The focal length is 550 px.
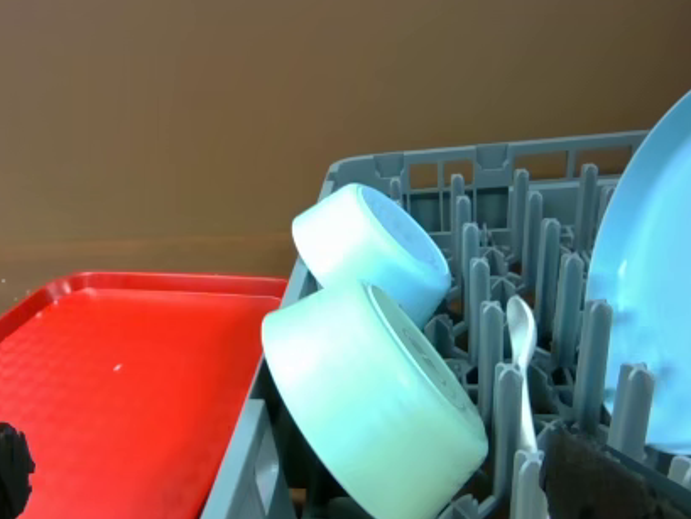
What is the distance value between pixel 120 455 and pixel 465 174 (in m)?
0.391

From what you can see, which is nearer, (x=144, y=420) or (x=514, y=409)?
(x=514, y=409)

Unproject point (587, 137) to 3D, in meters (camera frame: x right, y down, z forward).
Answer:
(0.214, -0.109, 0.514)

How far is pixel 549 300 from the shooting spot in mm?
423

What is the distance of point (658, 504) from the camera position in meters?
0.072

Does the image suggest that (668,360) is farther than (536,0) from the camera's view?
No

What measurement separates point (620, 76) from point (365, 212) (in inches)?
13.27

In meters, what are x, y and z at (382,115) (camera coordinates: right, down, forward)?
(0.037, -0.150, 0.578)

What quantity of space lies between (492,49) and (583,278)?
27.7 centimetres

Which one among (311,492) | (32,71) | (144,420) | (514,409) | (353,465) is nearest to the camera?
(353,465)

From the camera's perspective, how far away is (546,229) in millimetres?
448

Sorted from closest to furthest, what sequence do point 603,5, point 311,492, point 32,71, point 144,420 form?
point 311,492, point 144,420, point 603,5, point 32,71

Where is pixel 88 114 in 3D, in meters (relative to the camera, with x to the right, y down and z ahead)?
(-0.303, -0.171, 0.612)

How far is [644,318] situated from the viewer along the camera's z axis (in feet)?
1.118

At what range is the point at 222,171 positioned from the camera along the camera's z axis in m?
0.627

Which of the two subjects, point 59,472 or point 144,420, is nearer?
point 59,472

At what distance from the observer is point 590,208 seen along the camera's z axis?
0.501 m

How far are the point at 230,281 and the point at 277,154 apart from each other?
0.167 meters

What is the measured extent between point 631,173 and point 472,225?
135mm

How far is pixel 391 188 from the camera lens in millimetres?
553

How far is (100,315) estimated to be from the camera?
0.509 m

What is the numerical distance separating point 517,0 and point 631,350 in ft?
1.116

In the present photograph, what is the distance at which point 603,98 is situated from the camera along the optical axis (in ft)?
1.800
